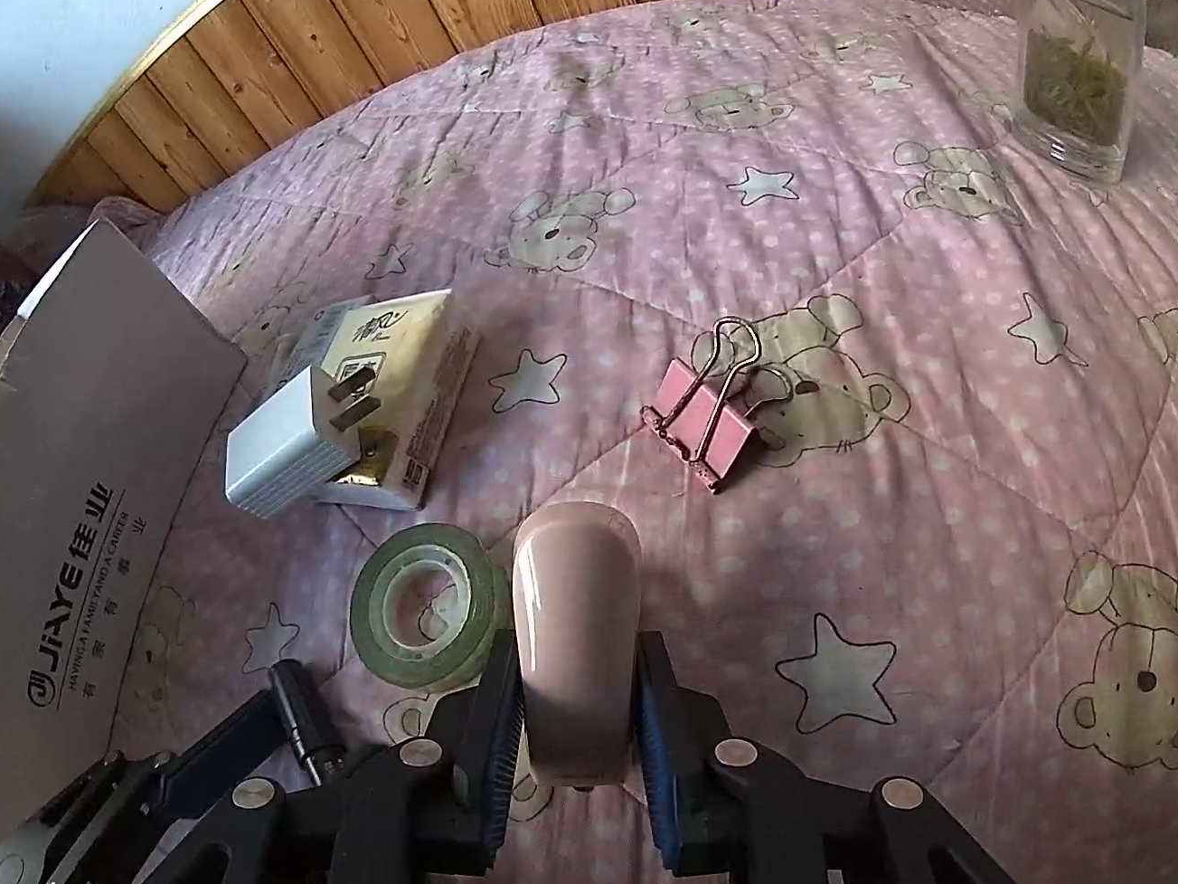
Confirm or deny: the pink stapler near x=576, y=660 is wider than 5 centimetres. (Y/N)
N.
